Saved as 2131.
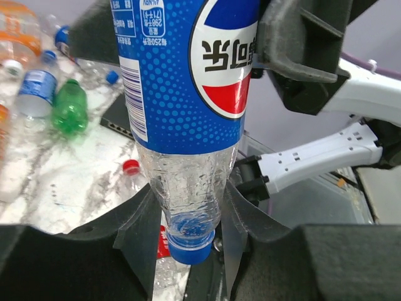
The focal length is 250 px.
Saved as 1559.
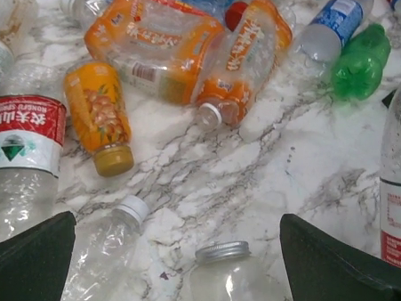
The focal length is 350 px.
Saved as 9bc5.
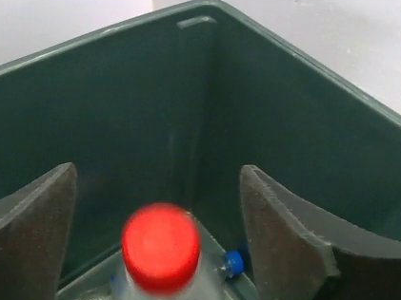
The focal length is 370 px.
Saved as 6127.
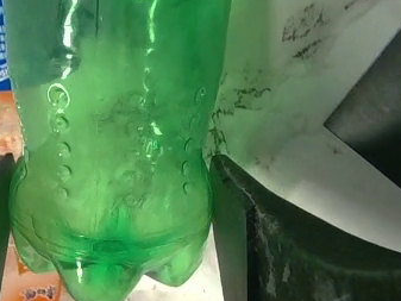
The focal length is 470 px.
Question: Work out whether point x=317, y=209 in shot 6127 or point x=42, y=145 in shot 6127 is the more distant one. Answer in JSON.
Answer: {"result": "point x=317, y=209 in shot 6127"}

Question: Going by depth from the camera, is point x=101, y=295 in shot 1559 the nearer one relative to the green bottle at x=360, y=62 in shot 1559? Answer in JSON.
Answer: {"result": true}

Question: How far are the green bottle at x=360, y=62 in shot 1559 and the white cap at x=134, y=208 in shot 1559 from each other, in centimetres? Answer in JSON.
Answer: {"result_cm": 32.7}

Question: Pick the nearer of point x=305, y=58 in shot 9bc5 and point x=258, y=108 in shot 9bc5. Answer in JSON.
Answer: {"result": "point x=305, y=58 in shot 9bc5"}

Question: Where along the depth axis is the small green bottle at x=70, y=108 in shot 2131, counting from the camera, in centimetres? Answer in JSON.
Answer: {"result_cm": 43.9}

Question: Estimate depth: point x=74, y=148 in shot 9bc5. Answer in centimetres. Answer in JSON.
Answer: {"result_cm": 34.8}

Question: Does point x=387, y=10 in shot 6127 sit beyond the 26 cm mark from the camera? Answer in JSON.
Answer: {"result": false}

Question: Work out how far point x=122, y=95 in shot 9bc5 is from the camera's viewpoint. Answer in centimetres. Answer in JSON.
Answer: {"result_cm": 34.6}

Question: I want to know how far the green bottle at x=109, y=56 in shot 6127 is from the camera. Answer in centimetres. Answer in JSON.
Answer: {"result_cm": 10.4}

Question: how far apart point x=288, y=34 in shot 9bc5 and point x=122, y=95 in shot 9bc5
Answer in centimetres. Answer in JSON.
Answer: {"result_cm": 22.7}

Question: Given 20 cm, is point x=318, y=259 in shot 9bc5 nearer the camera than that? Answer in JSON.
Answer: {"result": true}

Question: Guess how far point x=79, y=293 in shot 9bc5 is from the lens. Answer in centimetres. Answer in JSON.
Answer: {"result_cm": 48.4}

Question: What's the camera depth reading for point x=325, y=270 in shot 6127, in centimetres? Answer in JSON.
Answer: {"result_cm": 6.5}

